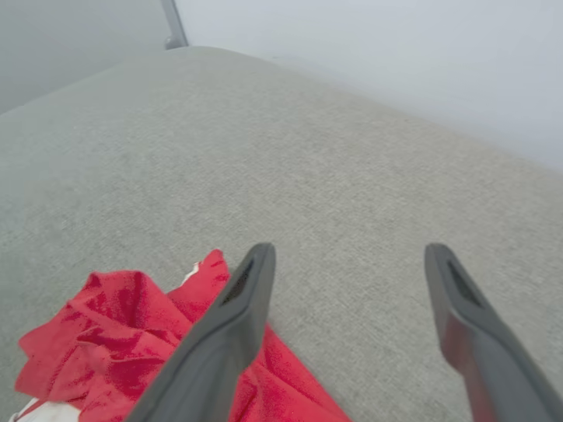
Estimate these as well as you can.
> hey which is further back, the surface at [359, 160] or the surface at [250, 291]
The surface at [359, 160].
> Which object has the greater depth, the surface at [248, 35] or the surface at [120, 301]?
The surface at [248, 35].
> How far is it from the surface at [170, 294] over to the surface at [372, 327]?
12.8 cm.
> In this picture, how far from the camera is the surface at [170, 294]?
24.9 cm.
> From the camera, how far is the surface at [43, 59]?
91.2 cm.
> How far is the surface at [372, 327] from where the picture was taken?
22.4 cm.
